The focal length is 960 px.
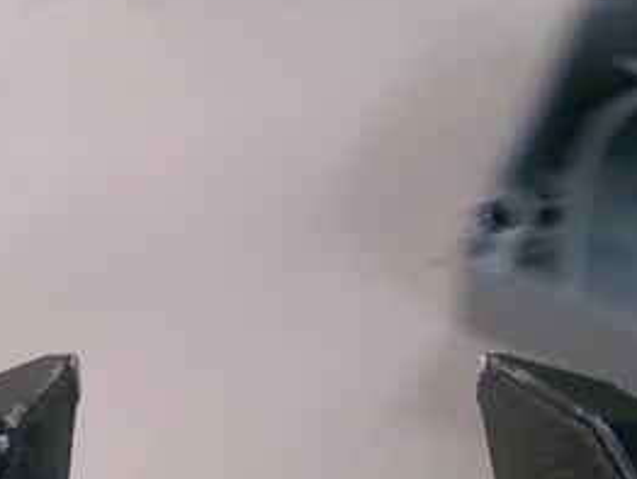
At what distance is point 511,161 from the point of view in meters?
0.21

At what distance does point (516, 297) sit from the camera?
0.20 metres

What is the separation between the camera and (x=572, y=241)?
0.741 feet

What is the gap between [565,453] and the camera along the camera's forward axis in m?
0.08

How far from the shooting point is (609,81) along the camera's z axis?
0.23 meters

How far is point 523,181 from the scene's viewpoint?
0.709ft

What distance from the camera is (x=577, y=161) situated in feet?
0.76
